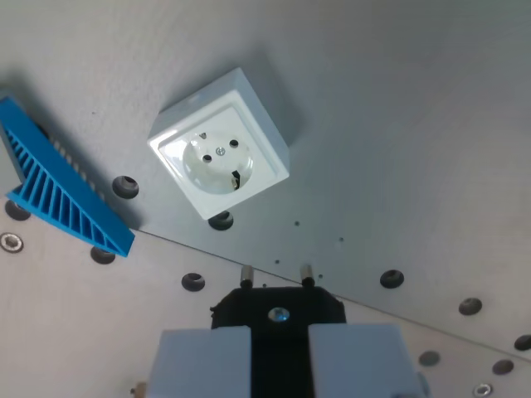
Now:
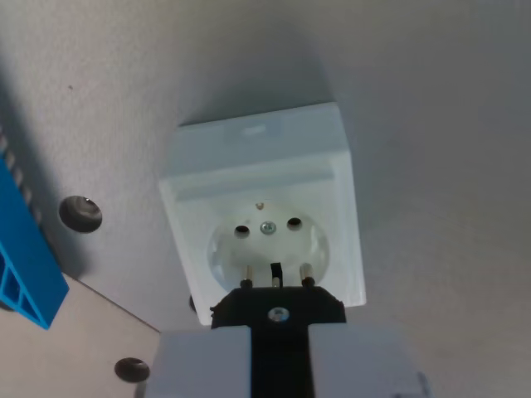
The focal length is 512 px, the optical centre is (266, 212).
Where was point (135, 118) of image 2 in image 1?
[133, 118]
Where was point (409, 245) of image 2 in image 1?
[326, 139]
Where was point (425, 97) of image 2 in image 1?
[289, 44]
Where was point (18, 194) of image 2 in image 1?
[86, 185]
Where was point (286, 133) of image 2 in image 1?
[209, 93]
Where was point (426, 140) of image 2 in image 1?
[303, 69]
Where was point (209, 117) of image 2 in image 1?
[173, 102]
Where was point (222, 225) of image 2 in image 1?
[189, 155]
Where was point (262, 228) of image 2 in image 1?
[217, 152]
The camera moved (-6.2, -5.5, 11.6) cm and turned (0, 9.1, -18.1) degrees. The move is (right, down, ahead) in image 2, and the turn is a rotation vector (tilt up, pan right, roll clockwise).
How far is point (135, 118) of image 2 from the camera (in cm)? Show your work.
Same point in image 1: (133, 118)
Lens distortion: small
With the camera's turn undone = (133, 118) rotated by (0, -9.1, 18.1) degrees = (82, 62)
Disparity in y = 62 - 118 = -56 px
Pixels from centre = 62 - 212 = -150 px
Depth = (focal length * move down - pixels from centre * move ahead) / disparity = (512 * (-5.5) - (-150) * 11.6) / (-56) = (-2816 - (-1740)) / (-56) = -1076 / (-56) = 19.2 cm
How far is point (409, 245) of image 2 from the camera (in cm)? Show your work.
Same point in image 1: (326, 139)
Lens distortion: small
With the camera's turn undone = (326, 139) rotated by (0, -9.1, 18.1) degrees = (265, 149)
Disparity in x = 265 - 409 = -144 px
Pixels from centre = 265 - 266 = -1 px
Depth = (focal length * move right - pixels from centre * move ahead) / disparity = (512 * (-6.2) - (-1) * 11.6) / (-144) = (-3174.4 - (-11.6)) / (-144) = -3162.8 / (-144) = 22.0 cm
